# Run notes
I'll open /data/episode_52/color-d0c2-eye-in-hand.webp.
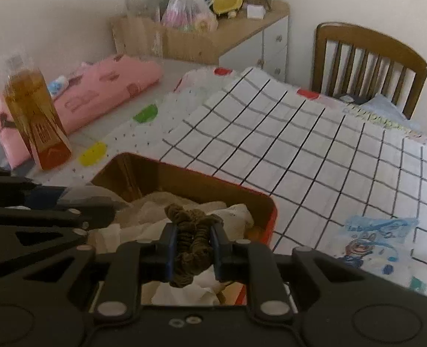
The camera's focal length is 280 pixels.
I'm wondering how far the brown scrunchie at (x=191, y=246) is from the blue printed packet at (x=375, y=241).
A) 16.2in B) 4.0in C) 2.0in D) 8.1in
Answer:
D
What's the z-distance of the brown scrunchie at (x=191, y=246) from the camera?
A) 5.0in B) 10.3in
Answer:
A
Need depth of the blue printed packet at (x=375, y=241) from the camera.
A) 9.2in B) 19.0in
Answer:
A
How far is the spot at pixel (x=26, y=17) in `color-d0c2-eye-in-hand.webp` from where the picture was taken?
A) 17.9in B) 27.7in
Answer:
A
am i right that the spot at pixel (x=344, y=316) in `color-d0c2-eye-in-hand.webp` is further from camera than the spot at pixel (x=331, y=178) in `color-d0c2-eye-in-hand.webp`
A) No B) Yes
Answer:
A
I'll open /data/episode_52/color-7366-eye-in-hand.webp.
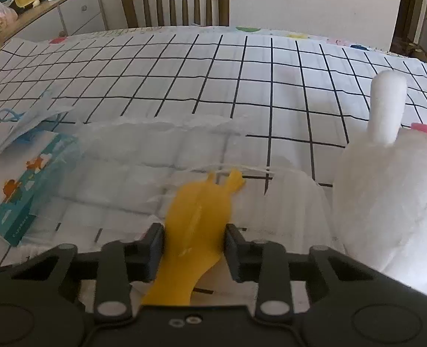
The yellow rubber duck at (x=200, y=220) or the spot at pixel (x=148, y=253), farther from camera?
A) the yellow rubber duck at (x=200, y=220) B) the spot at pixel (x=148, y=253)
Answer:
A
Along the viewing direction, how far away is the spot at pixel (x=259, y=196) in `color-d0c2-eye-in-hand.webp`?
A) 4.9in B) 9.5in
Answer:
B
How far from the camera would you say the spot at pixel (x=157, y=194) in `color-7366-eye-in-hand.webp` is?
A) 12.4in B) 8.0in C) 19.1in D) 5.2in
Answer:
B
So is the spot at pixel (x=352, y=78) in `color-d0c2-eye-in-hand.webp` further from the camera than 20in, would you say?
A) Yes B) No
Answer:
A
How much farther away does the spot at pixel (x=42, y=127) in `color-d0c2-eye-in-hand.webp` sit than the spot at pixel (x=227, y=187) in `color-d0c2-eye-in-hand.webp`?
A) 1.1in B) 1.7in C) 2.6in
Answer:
C
